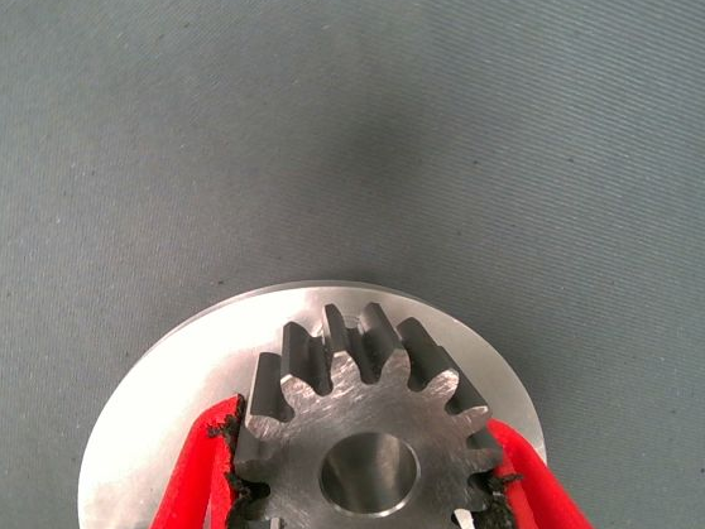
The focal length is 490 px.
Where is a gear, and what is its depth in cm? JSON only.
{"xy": [367, 438], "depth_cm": 8.1}
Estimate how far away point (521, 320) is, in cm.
14.0
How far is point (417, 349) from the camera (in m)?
0.08
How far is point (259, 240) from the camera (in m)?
0.13
